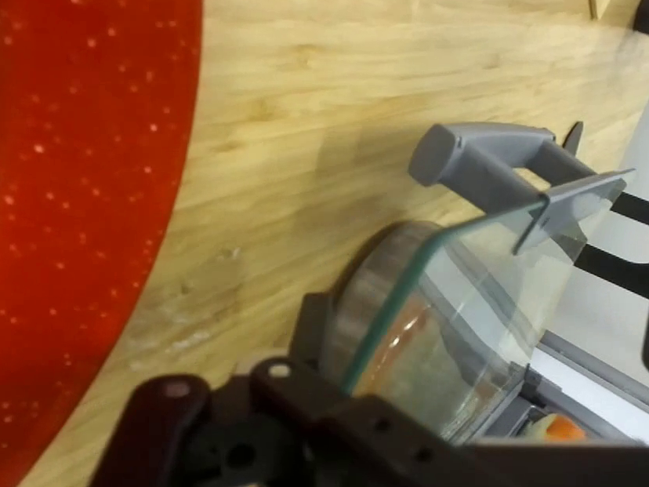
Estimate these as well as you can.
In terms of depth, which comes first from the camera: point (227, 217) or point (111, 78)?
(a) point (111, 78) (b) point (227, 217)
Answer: a
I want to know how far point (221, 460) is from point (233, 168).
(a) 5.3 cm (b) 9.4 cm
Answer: b
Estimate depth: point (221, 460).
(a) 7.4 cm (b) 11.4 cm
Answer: b
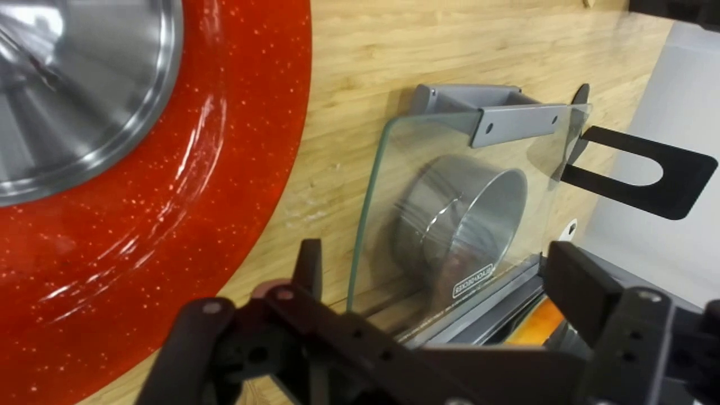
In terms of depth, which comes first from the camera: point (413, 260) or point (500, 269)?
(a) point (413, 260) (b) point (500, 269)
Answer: a
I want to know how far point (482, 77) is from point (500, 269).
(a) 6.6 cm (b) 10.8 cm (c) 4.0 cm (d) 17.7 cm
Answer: d
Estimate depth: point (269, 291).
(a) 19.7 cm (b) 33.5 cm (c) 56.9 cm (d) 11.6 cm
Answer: d
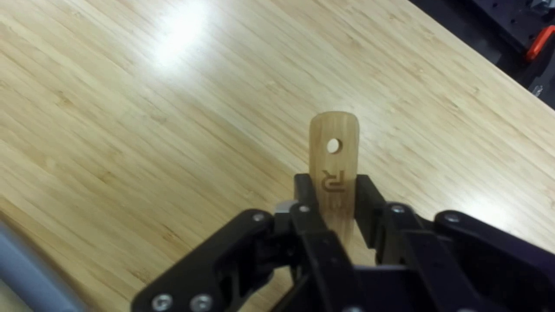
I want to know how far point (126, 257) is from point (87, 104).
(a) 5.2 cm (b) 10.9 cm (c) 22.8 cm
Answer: b
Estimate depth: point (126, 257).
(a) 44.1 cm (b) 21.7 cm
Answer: b
